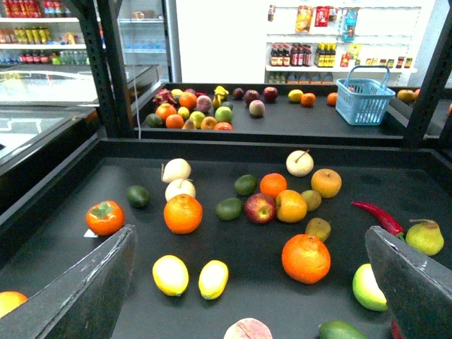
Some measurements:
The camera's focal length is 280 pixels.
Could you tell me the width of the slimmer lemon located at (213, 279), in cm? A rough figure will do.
6
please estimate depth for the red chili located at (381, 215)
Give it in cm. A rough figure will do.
74
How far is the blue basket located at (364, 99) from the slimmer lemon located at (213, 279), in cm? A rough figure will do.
119
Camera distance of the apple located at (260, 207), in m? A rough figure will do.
0.72
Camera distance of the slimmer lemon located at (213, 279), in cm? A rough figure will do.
55
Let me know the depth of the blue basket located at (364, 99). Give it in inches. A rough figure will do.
53
